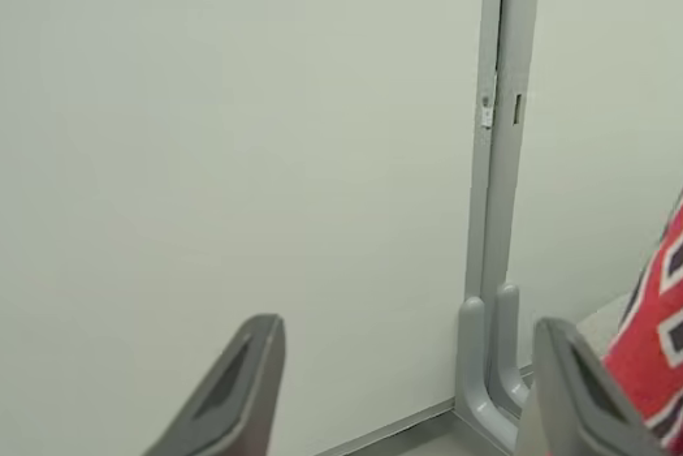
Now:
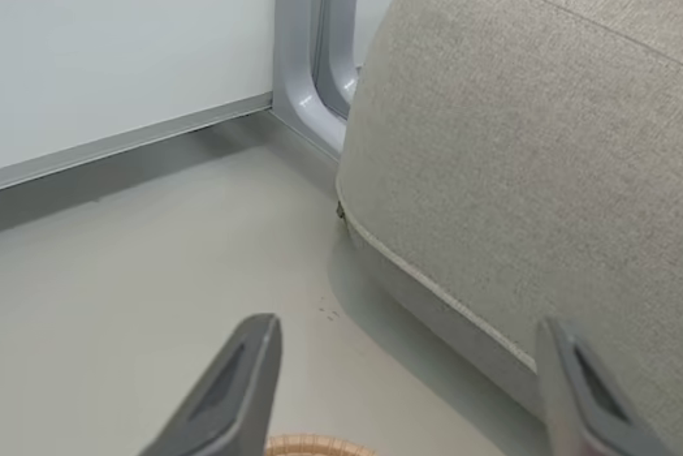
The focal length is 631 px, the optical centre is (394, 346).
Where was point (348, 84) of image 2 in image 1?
[514, 388]
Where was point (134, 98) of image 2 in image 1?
[356, 419]
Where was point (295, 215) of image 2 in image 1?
out of view
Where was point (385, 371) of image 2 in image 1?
out of view
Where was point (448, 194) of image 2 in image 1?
out of view
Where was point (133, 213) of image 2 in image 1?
out of view
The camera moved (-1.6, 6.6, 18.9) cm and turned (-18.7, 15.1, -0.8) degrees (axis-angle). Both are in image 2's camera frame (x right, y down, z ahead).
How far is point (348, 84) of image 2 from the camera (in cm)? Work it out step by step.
In image 1: (514, 388)
Lens distortion: small
With the camera's turn undone = (514, 388) rotated by (18.7, -15.1, 0.8) degrees = (347, 178)
Disparity in y = 178 − 84 = 94 px
Pixels from centre = 178 − 346 = -168 px
Depth = (focal length × move down − pixels from centre × move ahead) / disparity = (631 × 6.6 − (-168) × 18.9) / 94 = (4164.6 − (-3175.2)) / 94 = 7339.8 / 94 = 78.1 cm
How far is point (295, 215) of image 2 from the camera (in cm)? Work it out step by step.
In image 1: out of view, so can't triangulate
Depth by eye ≈ 72.4 cm
